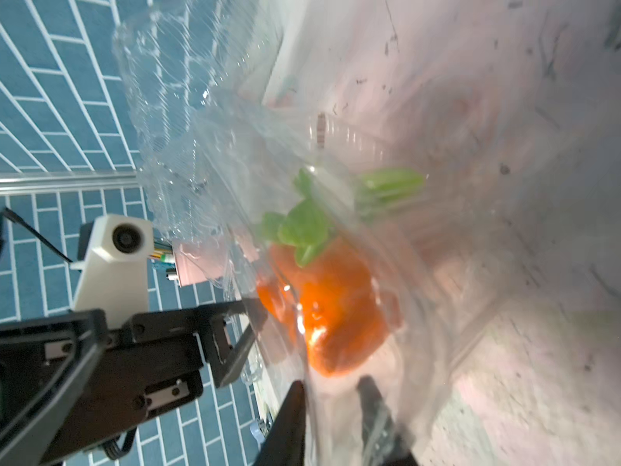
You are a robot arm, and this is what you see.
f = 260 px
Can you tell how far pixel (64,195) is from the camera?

67.0cm

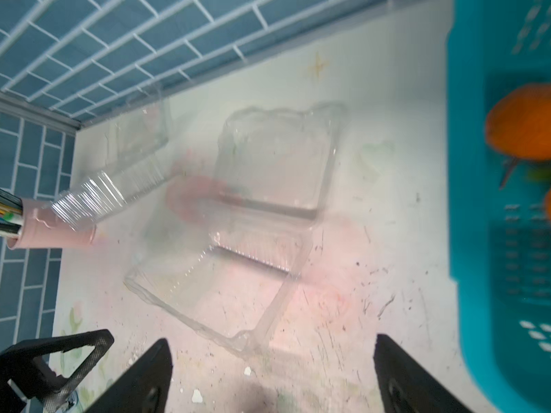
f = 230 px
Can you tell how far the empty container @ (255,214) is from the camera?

32.9cm

